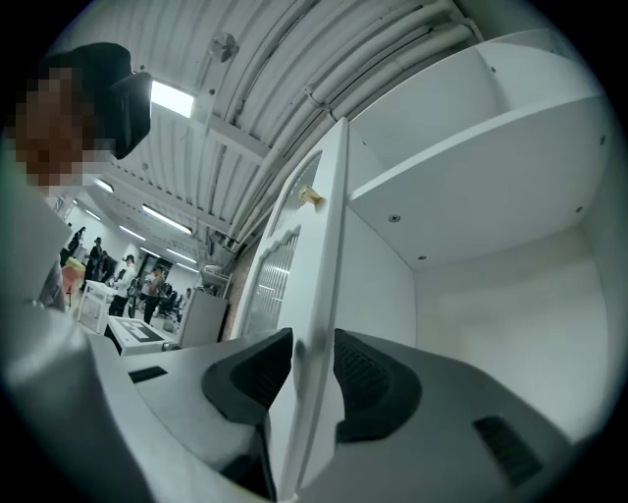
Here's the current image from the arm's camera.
Query: Depth of the small brass-coloured knob at pixel (310, 196) from the viewer? No need to be exact. Tell me briefly.
Result: Estimated at 16 cm.
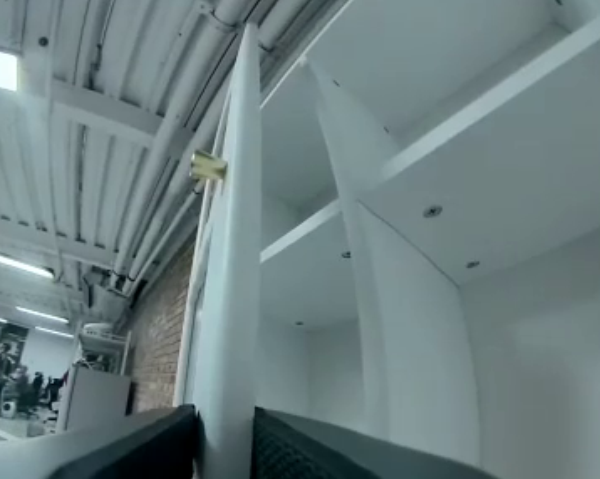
Query: Depth of the point at (131, 87) from the viewer? No need to be exact. Tell me briefly.
Result: Estimated at 116 cm.
